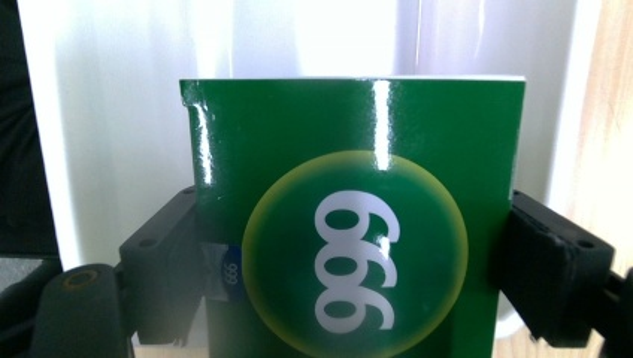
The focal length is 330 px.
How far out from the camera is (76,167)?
241 mm

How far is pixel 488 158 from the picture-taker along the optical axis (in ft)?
0.240

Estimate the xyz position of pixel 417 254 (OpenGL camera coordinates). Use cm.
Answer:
(2.4, -1.8, -7.6)

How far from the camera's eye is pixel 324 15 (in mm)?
218

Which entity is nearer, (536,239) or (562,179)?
(536,239)

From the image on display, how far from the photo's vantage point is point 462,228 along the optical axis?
0.076 meters

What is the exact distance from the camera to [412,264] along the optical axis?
0.077m

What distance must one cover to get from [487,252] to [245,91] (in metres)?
0.068

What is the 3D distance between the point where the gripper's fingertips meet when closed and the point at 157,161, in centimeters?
18.6

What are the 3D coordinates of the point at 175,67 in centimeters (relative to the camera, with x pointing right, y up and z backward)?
(-10.1, 8.0, -23.3)

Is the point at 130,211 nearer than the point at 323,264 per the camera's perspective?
No

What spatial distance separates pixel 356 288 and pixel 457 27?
0.693ft

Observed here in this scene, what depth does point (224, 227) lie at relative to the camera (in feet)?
0.255

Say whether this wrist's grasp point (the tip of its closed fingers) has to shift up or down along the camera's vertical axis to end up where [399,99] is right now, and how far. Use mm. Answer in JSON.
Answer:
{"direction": "up", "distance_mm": 24}

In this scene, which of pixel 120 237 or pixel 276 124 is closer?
pixel 276 124

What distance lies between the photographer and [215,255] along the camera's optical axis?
0.079 meters

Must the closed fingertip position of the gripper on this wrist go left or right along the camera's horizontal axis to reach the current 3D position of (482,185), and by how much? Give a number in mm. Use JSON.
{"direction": "right", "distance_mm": 30}

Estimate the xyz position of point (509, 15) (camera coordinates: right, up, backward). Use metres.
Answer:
(0.134, 0.113, -0.222)

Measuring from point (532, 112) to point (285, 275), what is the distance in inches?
9.47

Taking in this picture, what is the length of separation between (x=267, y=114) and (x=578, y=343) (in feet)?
0.264

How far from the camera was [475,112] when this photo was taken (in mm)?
71

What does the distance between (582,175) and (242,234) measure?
0.922 ft

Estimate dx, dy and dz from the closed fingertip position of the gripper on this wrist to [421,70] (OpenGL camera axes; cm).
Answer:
(6.5, 8.2, -11.5)

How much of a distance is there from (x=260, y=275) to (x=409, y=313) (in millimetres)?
38

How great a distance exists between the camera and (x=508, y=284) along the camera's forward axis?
0.079 m
